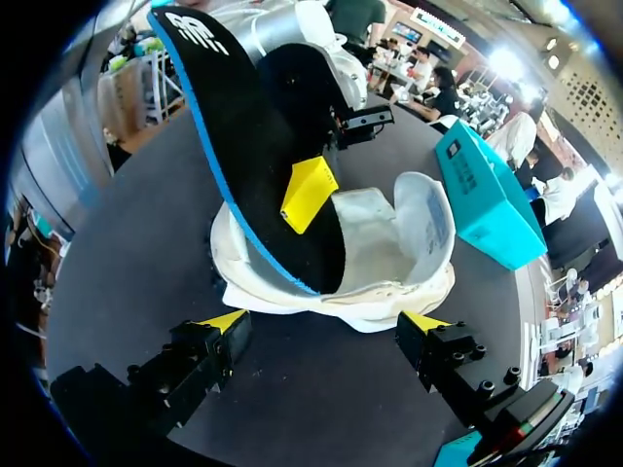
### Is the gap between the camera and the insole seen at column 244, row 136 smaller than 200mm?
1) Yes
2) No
1

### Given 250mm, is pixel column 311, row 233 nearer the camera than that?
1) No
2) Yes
2

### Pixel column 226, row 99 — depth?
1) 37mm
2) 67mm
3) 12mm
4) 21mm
2

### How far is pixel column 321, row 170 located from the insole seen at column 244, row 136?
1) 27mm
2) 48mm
2

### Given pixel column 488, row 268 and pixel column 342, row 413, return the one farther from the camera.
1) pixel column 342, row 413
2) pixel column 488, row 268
2

